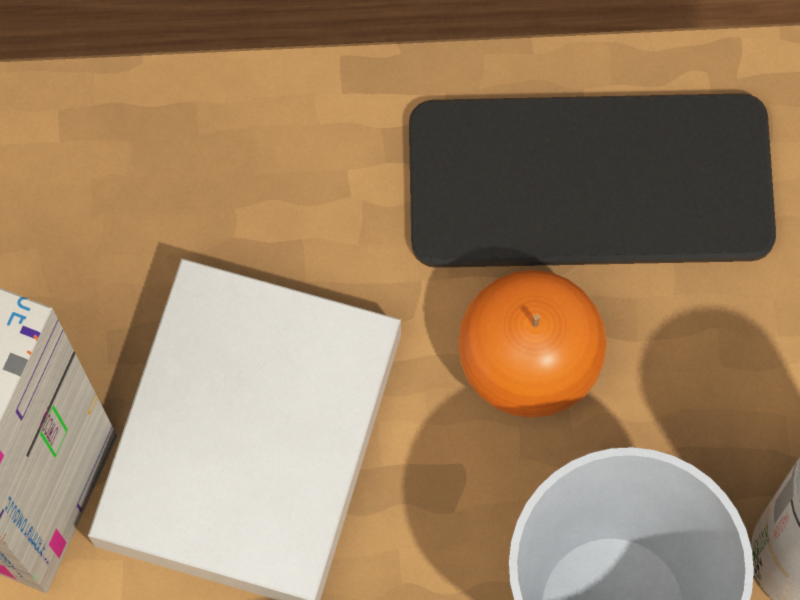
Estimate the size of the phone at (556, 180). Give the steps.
Physical size ≈ 15.5 cm
Endpoints: (410, 184), (771, 176)
Size in pixels = sqrt((771 - 410)^2 + (184 - 176)^2) = 361 px
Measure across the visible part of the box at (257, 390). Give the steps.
Physical size ≈ 12.4 cm
Endpoints: (201, 577), (289, 288)
Size in pixels = sqrt((289 - 201)^2 + (577 - 288)^2) = 302 px
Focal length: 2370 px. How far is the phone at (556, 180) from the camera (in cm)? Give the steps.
Depth = focal length * physical size / size in pixels = 2370 * 15.5 / 361 = 101.8 cm
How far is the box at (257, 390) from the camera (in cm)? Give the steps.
Depth = focal length * physical size / size in pixels = 2370 * 12.4 / 302 = 97.3 cm
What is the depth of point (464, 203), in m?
1.013
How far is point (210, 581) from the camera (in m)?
0.974
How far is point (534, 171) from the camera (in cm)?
101.7
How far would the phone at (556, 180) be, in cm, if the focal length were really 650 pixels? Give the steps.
Depth = focal length * physical size / size in pixels = 650 * 15.5 / 361 = 27.9 cm
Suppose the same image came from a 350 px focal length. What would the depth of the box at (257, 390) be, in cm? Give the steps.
Depth = focal length * physical size / size in pixels = 350 * 12.4 / 302 = 14.4 cm
